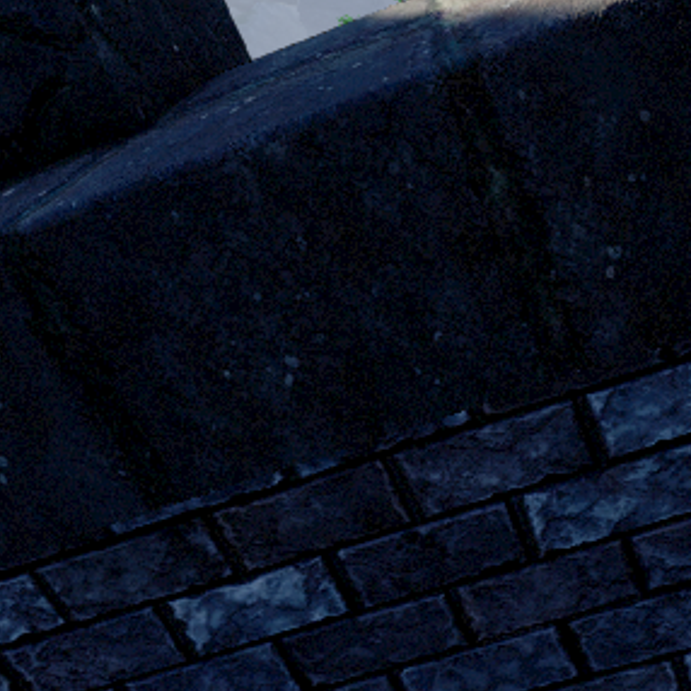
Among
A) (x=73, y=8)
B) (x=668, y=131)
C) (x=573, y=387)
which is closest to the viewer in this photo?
(x=668, y=131)

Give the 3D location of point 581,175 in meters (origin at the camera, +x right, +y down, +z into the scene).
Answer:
(0.34, -0.24, 1.05)

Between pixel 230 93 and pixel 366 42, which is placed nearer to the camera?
pixel 366 42

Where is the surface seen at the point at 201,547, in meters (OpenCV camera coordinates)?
(-0.24, 0.33, 1.46)

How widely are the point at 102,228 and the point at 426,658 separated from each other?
0.98 metres

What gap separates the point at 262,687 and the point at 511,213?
104cm

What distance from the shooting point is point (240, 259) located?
46.0 inches

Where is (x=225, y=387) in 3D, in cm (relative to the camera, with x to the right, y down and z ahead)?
(-18, 5, 128)

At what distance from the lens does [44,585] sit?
153 centimetres

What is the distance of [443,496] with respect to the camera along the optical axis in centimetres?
136

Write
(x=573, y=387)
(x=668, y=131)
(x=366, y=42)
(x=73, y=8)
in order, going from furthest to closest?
1. (x=73, y=8)
2. (x=366, y=42)
3. (x=573, y=387)
4. (x=668, y=131)

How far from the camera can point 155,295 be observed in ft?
3.97

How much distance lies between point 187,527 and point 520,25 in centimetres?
100

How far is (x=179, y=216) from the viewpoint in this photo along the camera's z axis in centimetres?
114

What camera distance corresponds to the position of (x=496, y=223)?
110cm

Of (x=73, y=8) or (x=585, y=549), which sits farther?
(x=73, y=8)

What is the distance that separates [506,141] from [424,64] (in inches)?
6.4

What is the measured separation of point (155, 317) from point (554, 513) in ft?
2.41

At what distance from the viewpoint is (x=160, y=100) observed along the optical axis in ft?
6.34

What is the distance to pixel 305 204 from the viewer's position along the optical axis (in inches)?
43.8

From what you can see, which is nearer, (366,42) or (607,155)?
(607,155)

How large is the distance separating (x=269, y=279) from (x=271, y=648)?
748 millimetres

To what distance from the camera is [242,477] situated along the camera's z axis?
137cm
